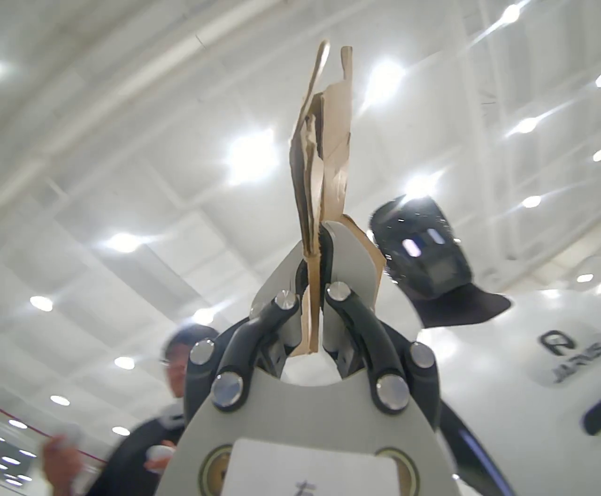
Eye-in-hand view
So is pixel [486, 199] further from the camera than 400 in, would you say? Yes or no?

no

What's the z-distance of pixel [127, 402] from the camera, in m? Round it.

4.95

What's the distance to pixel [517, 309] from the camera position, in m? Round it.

0.31

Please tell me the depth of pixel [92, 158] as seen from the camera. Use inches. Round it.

146

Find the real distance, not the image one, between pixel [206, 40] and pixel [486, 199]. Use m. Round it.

5.84

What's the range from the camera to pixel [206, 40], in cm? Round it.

343

